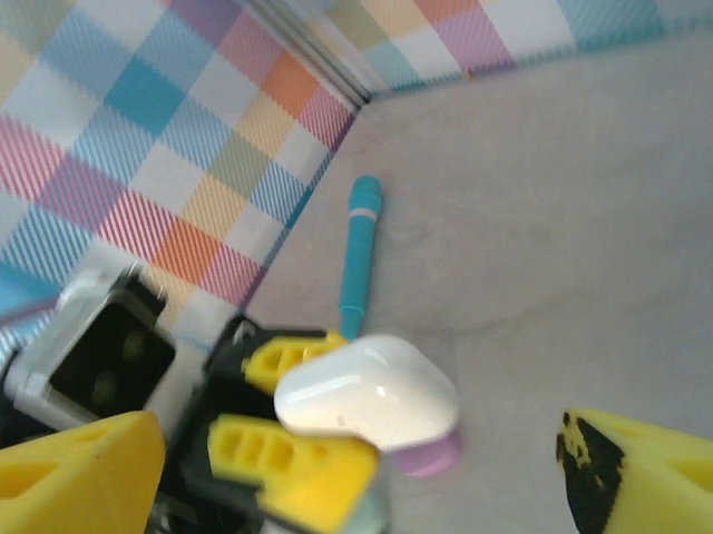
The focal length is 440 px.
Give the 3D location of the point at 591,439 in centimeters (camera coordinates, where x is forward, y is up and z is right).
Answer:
(8.1, -3.2, 4.5)

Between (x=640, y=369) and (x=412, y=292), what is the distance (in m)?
0.234

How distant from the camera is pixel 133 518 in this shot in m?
0.083

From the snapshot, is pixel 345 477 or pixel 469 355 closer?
pixel 345 477

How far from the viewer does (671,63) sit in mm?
398

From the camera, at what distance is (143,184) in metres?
0.681

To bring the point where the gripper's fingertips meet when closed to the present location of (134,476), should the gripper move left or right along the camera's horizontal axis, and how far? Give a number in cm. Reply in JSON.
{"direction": "left", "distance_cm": 4.3}

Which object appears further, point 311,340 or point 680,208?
point 680,208

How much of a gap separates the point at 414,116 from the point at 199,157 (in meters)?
0.355

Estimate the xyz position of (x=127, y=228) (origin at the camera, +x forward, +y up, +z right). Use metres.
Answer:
(0.679, 0.062, -0.349)

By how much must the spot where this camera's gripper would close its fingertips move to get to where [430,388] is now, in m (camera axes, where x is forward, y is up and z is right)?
(0.040, -0.001, 0.022)

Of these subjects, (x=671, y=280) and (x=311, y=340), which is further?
(x=671, y=280)

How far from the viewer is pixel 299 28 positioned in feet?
2.467

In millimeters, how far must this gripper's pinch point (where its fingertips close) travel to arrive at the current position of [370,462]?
59

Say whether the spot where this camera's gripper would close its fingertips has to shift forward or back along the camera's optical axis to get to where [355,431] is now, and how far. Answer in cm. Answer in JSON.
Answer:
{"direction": "forward", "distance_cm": 4.8}

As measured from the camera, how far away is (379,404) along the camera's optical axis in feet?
0.433

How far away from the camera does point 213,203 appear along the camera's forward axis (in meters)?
0.747

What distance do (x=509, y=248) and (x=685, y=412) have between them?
7.77 inches

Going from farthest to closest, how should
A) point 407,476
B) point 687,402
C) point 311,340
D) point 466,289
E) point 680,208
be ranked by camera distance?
point 466,289 > point 407,476 > point 680,208 > point 687,402 > point 311,340

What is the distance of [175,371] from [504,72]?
0.553 m

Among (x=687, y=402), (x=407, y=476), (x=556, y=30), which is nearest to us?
(x=687, y=402)

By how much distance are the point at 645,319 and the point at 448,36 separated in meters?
0.469

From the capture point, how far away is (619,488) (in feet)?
0.238

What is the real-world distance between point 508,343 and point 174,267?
22.05 inches

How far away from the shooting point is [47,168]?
60.8 centimetres

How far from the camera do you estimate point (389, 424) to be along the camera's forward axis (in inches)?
5.33

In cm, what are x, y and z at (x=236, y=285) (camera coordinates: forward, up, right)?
(79.9, -3.1, -20.9)
